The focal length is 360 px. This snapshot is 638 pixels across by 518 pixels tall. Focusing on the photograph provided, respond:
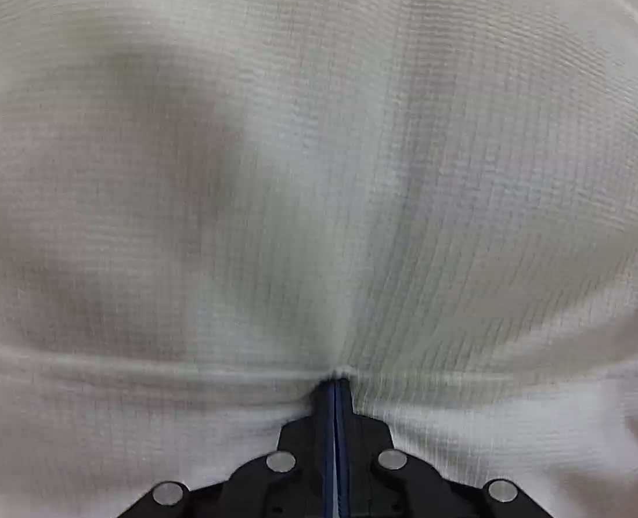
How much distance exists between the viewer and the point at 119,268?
0.328 ft

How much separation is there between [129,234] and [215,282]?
3.2 cm

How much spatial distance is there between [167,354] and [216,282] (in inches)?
1.21

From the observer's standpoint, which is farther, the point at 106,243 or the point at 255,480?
the point at 106,243

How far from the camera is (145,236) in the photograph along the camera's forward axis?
10.0 centimetres

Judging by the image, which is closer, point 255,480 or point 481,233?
point 255,480

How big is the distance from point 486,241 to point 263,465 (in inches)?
3.52

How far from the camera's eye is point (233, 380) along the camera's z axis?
0.368 feet

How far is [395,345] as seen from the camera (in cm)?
11.7

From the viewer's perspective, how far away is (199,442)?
11.1 cm

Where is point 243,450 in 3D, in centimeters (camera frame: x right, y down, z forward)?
(-2.7, 6.7, 11.1)

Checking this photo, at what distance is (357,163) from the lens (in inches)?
3.82

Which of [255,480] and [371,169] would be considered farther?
[371,169]

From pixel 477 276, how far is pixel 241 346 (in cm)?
8.0

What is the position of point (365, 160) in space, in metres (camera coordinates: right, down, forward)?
(0.013, -0.028, 0.096)

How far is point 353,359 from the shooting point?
11.8 cm

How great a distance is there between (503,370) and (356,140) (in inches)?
3.88

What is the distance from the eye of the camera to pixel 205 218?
0.327 feet

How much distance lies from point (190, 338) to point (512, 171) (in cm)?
11.2

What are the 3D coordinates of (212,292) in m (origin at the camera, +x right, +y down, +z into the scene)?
(-0.033, 0.010, 0.107)

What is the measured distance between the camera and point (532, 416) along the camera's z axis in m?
0.12
